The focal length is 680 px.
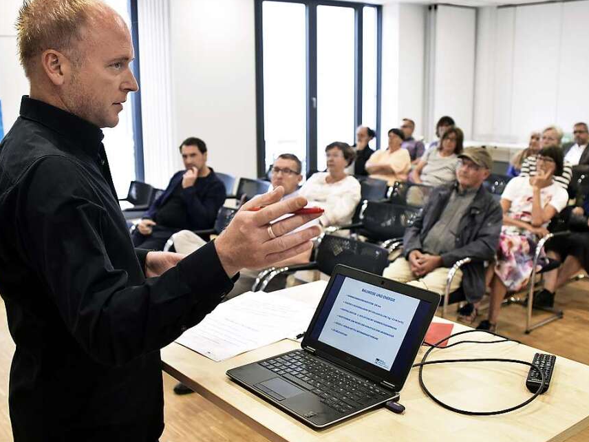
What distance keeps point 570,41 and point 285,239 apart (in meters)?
10.6

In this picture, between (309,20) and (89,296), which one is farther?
(309,20)

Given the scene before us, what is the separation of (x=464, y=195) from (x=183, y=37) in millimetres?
4179

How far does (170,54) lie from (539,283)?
4557 mm

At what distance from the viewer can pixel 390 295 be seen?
1759 mm

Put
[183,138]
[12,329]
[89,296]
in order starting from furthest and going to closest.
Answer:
[183,138] > [12,329] > [89,296]

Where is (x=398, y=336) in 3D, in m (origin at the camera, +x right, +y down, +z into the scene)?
(0.26, 0.29, 1.68)

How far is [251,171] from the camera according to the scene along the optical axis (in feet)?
26.7

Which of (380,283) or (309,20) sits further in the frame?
(309,20)

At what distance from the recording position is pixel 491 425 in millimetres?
1489

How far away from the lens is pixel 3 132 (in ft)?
21.1

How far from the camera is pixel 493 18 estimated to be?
36.9 feet

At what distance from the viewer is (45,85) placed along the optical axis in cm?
127

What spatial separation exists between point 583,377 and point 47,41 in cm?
149

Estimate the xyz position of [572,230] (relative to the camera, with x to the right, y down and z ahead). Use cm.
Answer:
(225, 8, 548)

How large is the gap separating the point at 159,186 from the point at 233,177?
1.89m

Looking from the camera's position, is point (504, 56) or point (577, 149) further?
point (504, 56)

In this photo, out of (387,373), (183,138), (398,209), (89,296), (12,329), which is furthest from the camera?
(183,138)

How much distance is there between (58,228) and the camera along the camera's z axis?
43.0 inches

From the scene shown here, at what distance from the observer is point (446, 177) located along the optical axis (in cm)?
693

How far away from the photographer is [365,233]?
17.5ft

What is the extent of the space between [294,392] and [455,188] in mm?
3166

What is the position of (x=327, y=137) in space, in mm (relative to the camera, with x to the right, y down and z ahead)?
(513, -1285, 10437)
